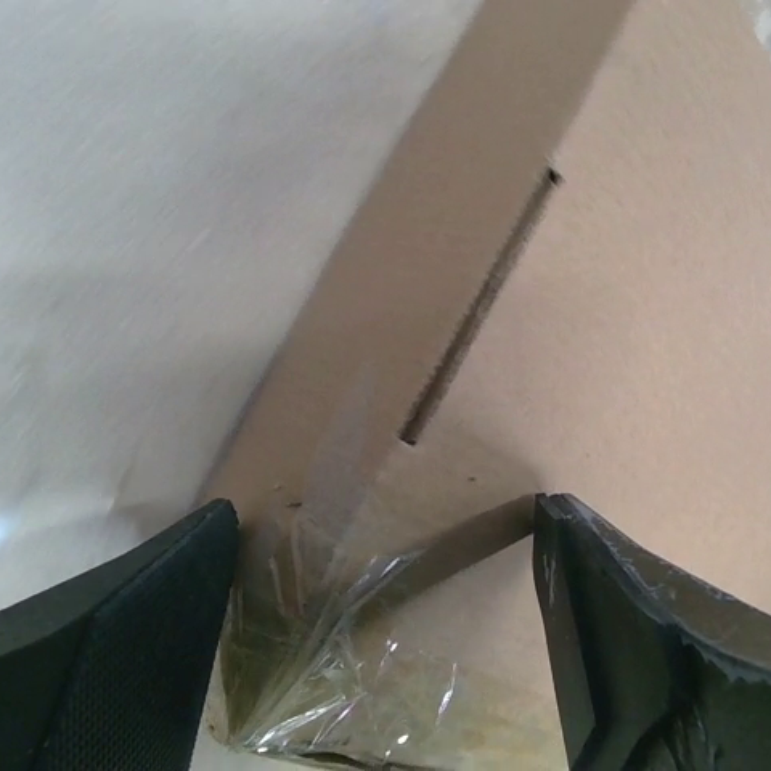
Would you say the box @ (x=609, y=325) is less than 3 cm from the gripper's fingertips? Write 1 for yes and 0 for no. 0
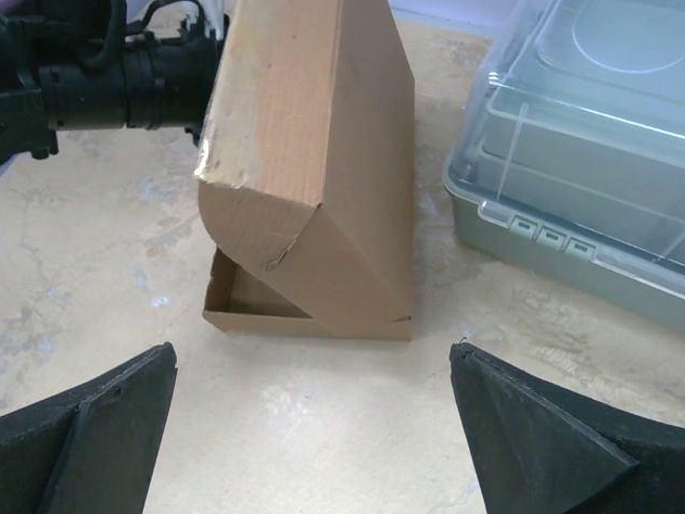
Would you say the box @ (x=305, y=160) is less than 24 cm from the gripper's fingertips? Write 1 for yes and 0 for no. 1
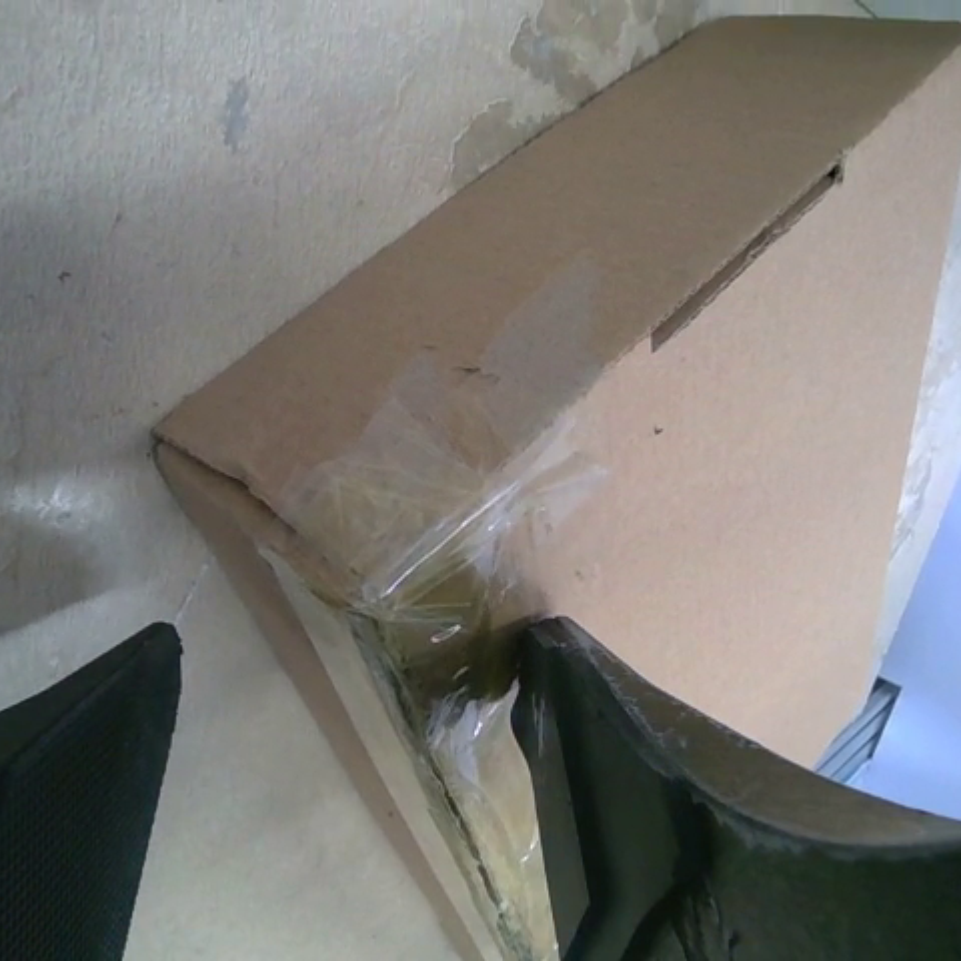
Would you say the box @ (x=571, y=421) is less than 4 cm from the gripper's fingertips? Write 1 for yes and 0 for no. 0
